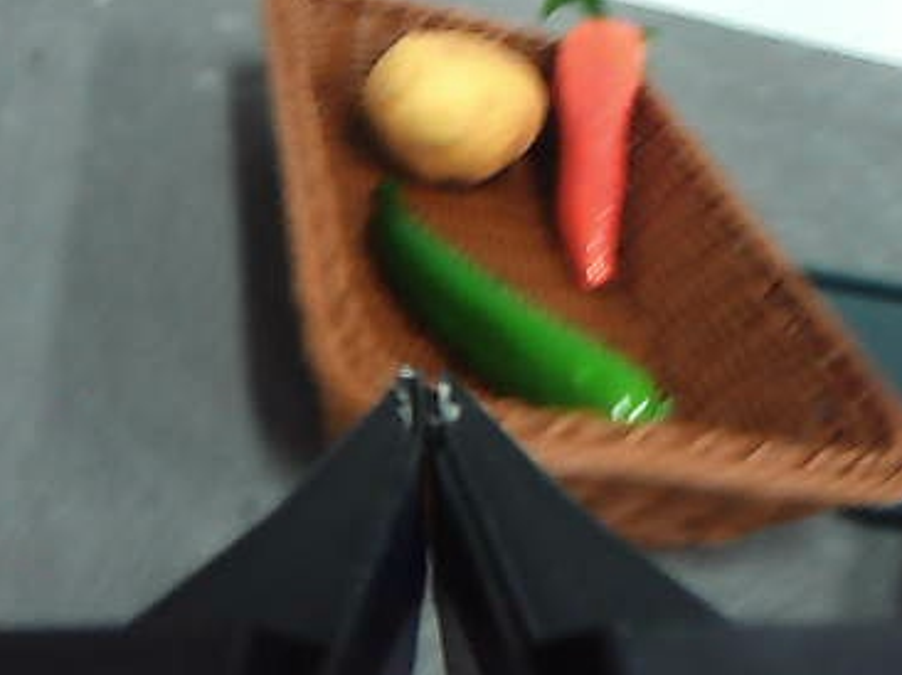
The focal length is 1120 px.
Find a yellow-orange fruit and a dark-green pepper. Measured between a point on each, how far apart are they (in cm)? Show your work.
Yellow-orange fruit: pixel (459, 102), depth: about 45.3 cm
Dark-green pepper: pixel (508, 326), depth: about 36.7 cm
Difference across the image: about 8.2 cm
Depth difference = 45.3 - 36.7 = 8.6 cm
Total distance = sqrt(difference across the image^2 + depth difference^2) = sqrt(8.2^2 + 8.6^2) = 11.9 cm
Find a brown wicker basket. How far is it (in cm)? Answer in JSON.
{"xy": [780, 378], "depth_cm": 38.6}
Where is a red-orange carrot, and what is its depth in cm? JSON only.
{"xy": [597, 141], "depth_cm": 48.5}
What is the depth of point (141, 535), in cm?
29.6
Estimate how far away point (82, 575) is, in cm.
28.0
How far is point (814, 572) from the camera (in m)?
0.374
